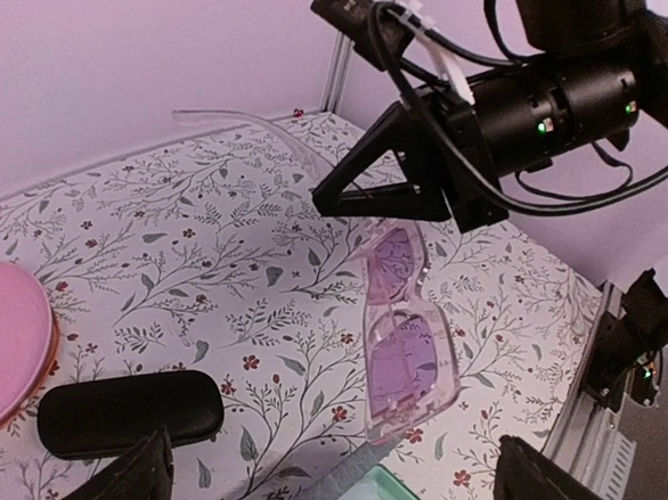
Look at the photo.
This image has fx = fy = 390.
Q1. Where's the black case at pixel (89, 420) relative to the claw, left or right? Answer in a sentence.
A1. To reach the black case at pixel (89, 420), the hand has to go left.

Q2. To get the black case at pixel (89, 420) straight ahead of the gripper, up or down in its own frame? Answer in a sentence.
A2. In the tool frame, pointing straight at the black case at pixel (89, 420) requires the gripper to move down.

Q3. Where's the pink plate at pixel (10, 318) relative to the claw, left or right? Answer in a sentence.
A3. To reach the pink plate at pixel (10, 318), the hand has to go left.

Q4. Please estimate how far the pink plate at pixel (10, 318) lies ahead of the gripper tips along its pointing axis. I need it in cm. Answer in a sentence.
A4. Ignoring sideways offset, the pink plate at pixel (10, 318) is ahead of the fingertips along the gripper's pointing direction by 18.1 cm.

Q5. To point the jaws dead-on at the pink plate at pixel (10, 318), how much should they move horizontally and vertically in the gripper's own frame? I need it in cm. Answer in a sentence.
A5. In the end effector's frame, pointing the fingers straight at the pink plate at pixel (10, 318) calls for a shift of 31.9 cm to the left and 8.5 cm down.

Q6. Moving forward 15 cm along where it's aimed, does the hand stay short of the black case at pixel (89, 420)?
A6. No.

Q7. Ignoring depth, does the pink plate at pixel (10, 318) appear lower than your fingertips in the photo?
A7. No.

